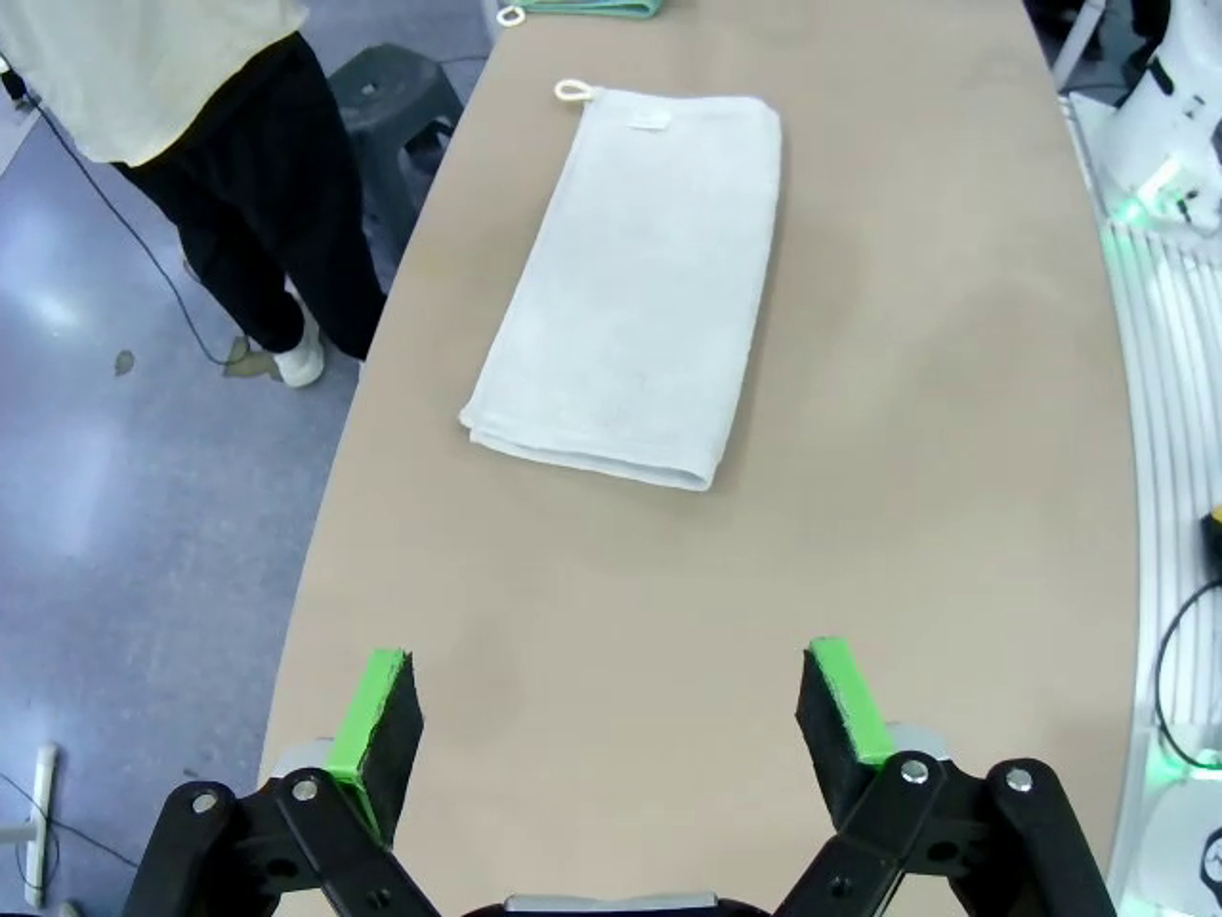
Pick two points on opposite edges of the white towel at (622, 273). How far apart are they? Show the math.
Actual span ~ 17.6 cm
Opposite edges: (531, 251), (757, 307)
Span in pixels = sqrt((757 - 531)**2 + (307 - 251)**2) = 233 px
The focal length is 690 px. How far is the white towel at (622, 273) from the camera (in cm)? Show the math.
Depth = focal length * actual span / span in pixels = 690 * 17.6 / 233 = 52.1 cm
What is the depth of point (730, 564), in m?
0.428
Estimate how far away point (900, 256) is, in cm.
49.3
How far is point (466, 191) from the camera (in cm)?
54.1
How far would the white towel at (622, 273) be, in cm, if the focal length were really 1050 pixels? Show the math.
Depth = focal length * actual span / span in pixels = 1050 * 17.6 / 233 = 79.3 cm
